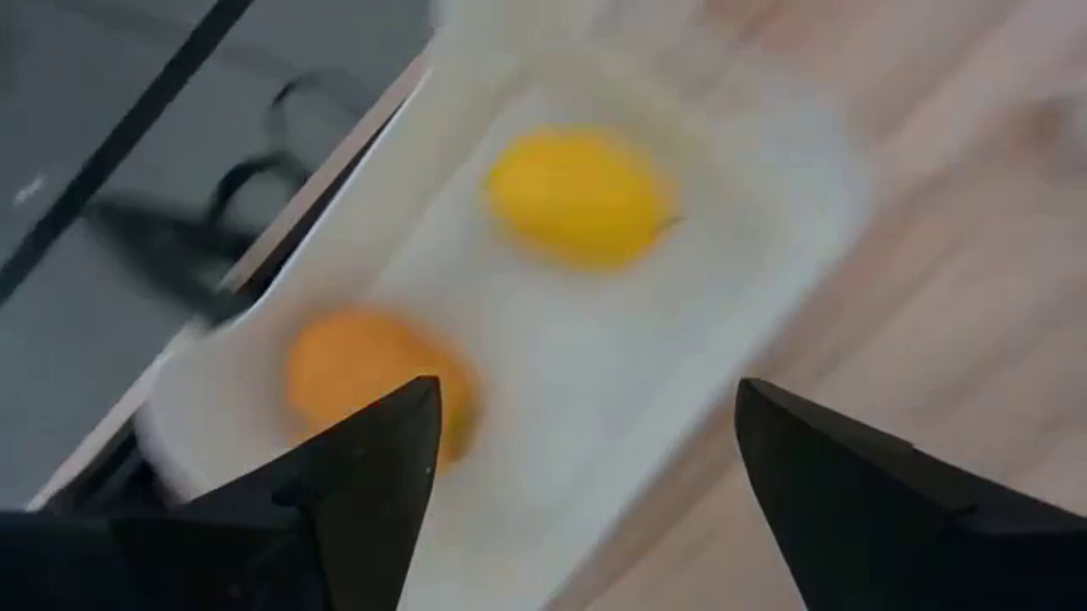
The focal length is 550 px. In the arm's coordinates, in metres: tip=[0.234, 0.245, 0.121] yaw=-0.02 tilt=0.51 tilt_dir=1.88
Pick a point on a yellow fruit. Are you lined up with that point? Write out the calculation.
Yellow fruit: pixel (357, 355)
Going straight down, the gripper lands at: (624, 394)
Gap right in the image ≈ -0.090 m
Gap up in the image ≈ 0.014 m
Image right, in the arm's axes = (cos(yaw), sin(yaw)) = (cos(-0.02), sin(-0.02)) = (1.000, -0.020)
Image up, in the arm's axes = (-sin(yaw), cos(yaw)) = (0.020, 1.000)
Move = gap right × image right + gap up × image up = -0.090 × (1.000, -0.020) + 0.014 × (0.020, 1.000) = (-0.090, 0.016) m
Target = tip + move = (0.234, 0.245) + (-0.090, 0.016) = (0.144, 0.261) m
Length of the move = √((-0.090)² + 0.016²) = 0.091 m
Lined up (within 0.02 m)? 0.091 ≥ 0.02, so no
